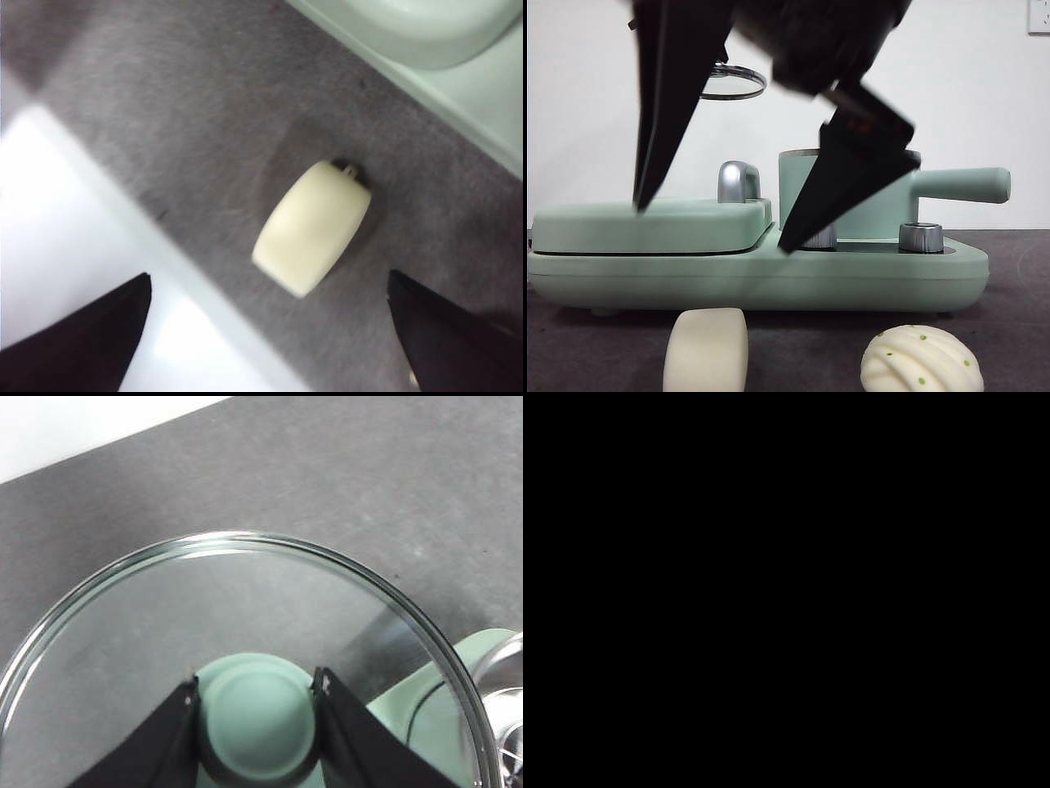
**Question:** Which would the camera see as farther away: the point at (53, 431) or the point at (149, 727)?
[A] the point at (149, 727)
[B] the point at (53, 431)
**Answer:** [B] the point at (53, 431)

**Question:** Compare the point at (222, 664) with the point at (283, 515): which one is closer to the camera?
[A] the point at (222, 664)
[B] the point at (283, 515)
**Answer:** [A] the point at (222, 664)

**Question:** I want to know how far the point at (149, 727) is from the point at (283, 515).
[A] 190 millimetres
[B] 279 millimetres
[C] 129 millimetres
[D] 411 millimetres
**Answer:** [D] 411 millimetres

**Question:** i need the depth for the point at (163, 472)
[A] 495 millimetres
[B] 713 millimetres
**Answer:** [A] 495 millimetres

**Question:** Estimate how far from the lens the point at (184, 525) is.
[A] 470 millimetres
[B] 290 millimetres
**Answer:** [A] 470 millimetres

**Question:** How far from the camera would you say the point at (49, 550) is?
[A] 443 millimetres
[B] 215 millimetres
**Answer:** [A] 443 millimetres

**Question:** Distance, the point at (49, 550) to the point at (222, 664)?
[A] 795 millimetres
[B] 383 millimetres
**Answer:** [B] 383 millimetres

